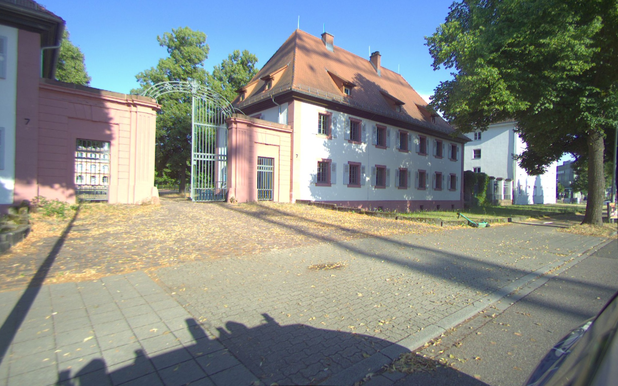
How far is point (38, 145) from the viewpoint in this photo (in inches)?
454

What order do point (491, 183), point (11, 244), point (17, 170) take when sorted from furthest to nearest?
1. point (491, 183)
2. point (17, 170)
3. point (11, 244)

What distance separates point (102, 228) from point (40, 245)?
1.99 m

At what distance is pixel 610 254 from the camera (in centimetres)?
804

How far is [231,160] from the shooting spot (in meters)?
16.5

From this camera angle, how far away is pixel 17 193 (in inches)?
432

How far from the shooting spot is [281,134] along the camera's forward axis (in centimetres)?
1857

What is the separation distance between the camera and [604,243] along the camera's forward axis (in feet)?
33.3

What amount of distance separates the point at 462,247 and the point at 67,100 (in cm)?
1438

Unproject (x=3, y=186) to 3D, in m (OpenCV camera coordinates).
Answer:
(-10.18, -0.10, 10.78)

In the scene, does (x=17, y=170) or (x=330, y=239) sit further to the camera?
(x=17, y=170)

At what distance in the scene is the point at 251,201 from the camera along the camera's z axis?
16657mm

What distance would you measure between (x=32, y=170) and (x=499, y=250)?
587 inches

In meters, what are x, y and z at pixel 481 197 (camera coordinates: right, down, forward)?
(20.23, 0.86, 36.62)

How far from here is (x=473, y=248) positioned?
8.14 meters

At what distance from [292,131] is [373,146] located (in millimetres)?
7622

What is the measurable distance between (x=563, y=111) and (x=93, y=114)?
19.9 m

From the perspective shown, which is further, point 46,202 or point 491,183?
point 491,183

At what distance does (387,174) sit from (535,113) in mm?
10338

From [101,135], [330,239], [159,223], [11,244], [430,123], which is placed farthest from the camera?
[430,123]

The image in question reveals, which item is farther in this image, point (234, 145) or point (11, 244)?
point (234, 145)

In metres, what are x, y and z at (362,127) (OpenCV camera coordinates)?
(4.12, -4.24, 22.82)

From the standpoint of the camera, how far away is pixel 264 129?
17.8m
